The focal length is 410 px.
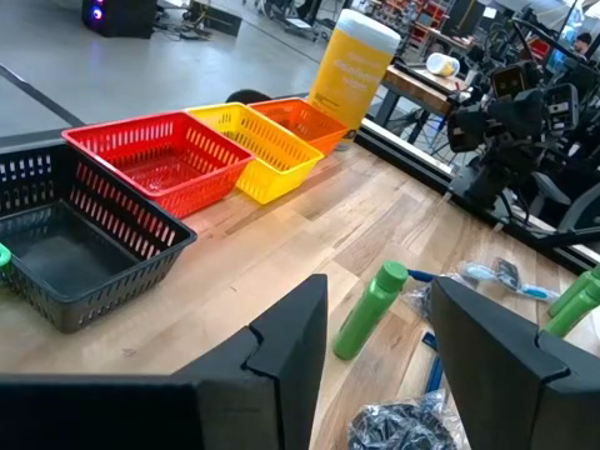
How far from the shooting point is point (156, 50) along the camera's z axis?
319.7 cm

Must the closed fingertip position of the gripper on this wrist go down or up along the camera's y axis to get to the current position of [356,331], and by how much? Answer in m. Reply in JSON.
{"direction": "down", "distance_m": 0.069}

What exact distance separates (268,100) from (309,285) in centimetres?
61.2

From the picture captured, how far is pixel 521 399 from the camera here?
5.8cm

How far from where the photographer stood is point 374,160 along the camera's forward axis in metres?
0.741

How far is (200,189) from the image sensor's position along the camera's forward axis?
41.6 cm

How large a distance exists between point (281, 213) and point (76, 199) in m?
0.214

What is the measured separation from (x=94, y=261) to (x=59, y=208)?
0.075 metres

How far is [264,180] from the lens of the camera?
46.4 cm

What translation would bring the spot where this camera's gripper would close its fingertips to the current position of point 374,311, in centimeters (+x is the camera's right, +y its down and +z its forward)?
(3.8, 4.9, 21.0)

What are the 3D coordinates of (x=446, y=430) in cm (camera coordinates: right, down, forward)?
(11.2, 15.8, 29.7)

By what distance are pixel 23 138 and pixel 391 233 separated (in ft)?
6.135

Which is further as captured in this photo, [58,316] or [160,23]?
[160,23]

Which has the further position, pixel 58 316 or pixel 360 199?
pixel 360 199

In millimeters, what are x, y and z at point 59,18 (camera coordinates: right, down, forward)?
(-1706, -1478, 3080)

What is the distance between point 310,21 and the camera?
4416 millimetres

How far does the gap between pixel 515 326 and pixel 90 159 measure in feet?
1.217

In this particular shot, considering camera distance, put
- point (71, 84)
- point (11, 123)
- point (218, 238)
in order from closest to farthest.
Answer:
1. point (218, 238)
2. point (11, 123)
3. point (71, 84)

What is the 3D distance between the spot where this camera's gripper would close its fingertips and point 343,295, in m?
0.319

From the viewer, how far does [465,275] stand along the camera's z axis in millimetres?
526

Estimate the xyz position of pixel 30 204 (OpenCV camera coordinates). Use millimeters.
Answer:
(-232, -18, 375)

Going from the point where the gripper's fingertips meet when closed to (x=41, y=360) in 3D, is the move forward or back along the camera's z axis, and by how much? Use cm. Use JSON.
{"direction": "forward", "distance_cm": 16.9}

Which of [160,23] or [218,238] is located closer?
[218,238]

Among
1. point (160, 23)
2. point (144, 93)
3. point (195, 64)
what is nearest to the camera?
point (144, 93)

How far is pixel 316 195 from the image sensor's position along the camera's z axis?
1.856 feet

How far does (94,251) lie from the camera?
0.364 m

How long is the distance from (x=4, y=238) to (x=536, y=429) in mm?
397
